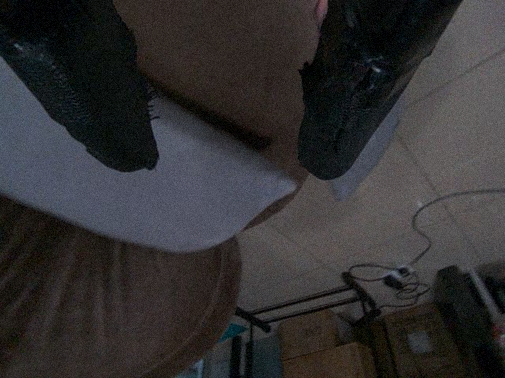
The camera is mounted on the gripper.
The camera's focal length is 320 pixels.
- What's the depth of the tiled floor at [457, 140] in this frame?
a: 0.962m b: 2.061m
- a
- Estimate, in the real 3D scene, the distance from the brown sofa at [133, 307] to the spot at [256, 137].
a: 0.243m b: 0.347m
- b
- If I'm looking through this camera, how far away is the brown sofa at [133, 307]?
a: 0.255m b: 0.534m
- b
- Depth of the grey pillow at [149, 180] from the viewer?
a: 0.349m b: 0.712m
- a
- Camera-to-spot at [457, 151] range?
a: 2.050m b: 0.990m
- b
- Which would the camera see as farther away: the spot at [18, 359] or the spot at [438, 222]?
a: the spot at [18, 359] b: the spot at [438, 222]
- b
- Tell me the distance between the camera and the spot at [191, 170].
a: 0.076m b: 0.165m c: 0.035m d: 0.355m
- d
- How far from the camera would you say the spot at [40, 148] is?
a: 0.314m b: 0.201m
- a
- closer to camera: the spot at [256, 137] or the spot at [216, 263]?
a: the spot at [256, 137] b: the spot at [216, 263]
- a
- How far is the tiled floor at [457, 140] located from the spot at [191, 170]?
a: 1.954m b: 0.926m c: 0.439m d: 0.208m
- b
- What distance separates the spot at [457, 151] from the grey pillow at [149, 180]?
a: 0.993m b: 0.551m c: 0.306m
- a
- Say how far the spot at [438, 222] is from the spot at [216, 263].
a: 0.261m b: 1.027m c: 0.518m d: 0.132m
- b
